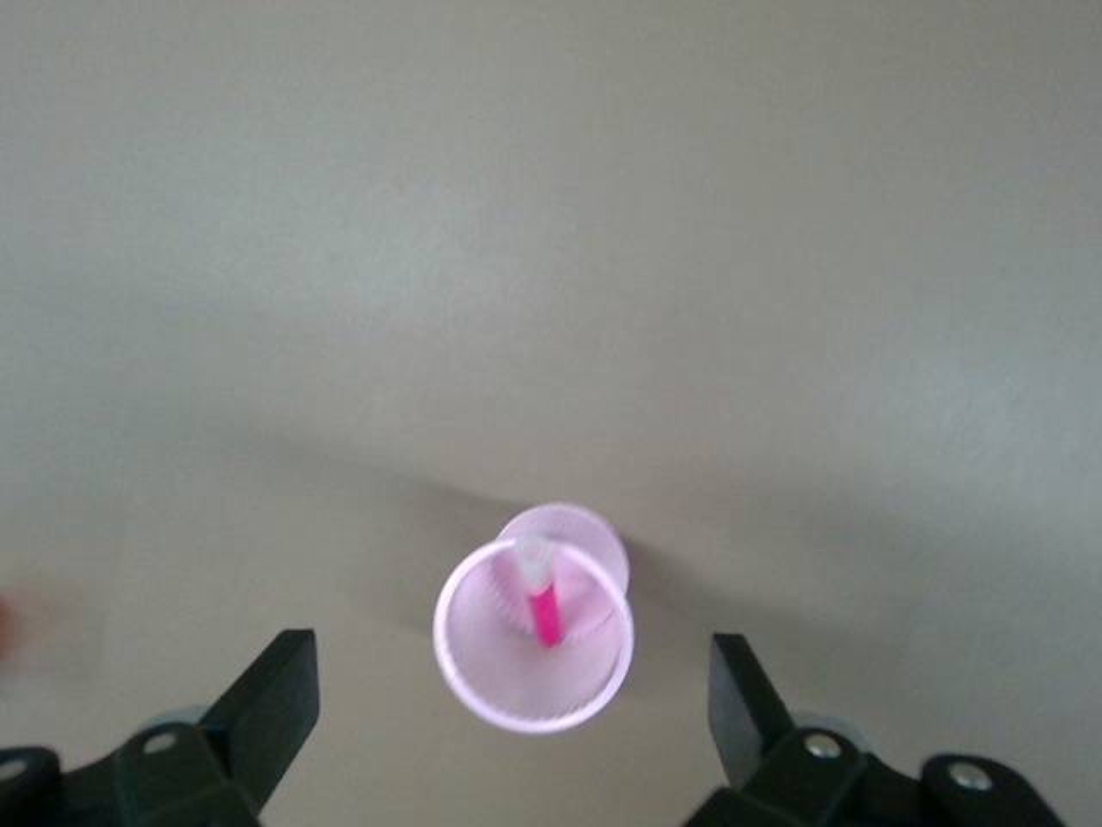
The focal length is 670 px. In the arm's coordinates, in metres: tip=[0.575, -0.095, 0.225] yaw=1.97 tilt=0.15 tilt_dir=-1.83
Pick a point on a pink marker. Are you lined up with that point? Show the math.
Pink marker: pixel (534, 552)
Where the gripper would land: (579, 539)
Gap right in the picture ≈ -0.015 m
Gap up in the picture ≈ 0.004 m
Picture right, in the arm's axes = (cos(yaw), sin(yaw)) = (cos(1.97), sin(1.97)) = (-0.389, 0.921)
Picture up, in the arm's axes = (-sin(yaw), cos(yaw)) = (-0.921, -0.389)
Move = gap right × picture right + gap up × picture up = -0.015 × (-0.389, 0.921) + 0.004 × (-0.921, -0.389) = (0.002, -0.015) m
Goal = tip + move = (0.575, -0.095) + (0.002, -0.015) = (0.577, -0.110) m
Distance to move = √(0.002² + (-0.015)²) = 0.015 m
Lined up (within 0.02 m)? 0.015 < 0.02, so yes
